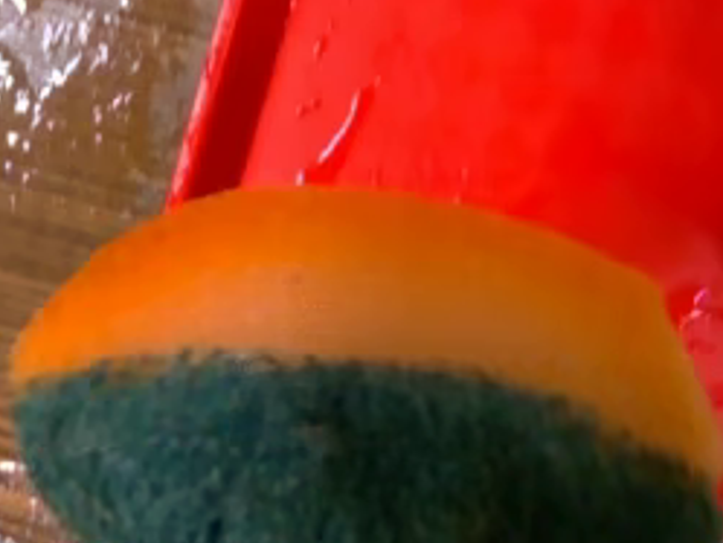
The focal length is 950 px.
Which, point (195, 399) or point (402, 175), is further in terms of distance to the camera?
point (402, 175)

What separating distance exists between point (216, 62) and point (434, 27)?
0.052 meters

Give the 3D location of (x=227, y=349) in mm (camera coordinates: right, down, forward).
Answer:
(-10, 6, 68)

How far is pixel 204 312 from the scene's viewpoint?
71mm

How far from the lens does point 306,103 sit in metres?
0.225

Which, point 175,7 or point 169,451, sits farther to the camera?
point 175,7

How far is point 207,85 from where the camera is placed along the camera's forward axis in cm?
21.0

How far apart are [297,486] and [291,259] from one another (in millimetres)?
19

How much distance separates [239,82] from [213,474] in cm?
16.2

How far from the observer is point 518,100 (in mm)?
227

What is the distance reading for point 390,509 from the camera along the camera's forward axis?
0.065 m

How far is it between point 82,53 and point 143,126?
22 millimetres

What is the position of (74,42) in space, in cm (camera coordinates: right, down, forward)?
(-6.8, -5.4, 22.2)

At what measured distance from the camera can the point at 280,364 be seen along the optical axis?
67 millimetres

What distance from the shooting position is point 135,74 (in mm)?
223

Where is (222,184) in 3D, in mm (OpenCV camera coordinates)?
(-33, -20, 222)

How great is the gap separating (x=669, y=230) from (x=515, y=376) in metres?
0.176

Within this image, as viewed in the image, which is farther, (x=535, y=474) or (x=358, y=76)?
(x=358, y=76)

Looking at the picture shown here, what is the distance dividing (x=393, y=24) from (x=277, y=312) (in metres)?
0.165

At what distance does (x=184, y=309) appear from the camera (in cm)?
7.2

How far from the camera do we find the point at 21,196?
0.739ft
